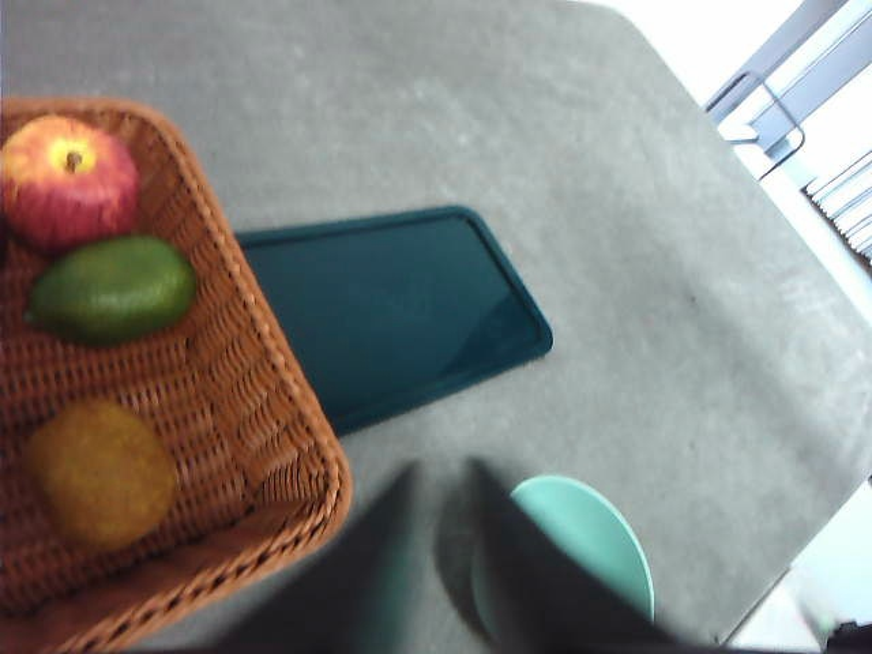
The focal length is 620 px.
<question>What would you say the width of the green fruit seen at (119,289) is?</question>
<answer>5.3 cm.</answer>
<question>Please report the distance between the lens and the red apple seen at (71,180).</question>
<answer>31.9 cm.</answer>
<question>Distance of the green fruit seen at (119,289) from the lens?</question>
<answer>32.1 cm.</answer>
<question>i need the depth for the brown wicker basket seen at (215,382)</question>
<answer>35.9 cm.</answer>
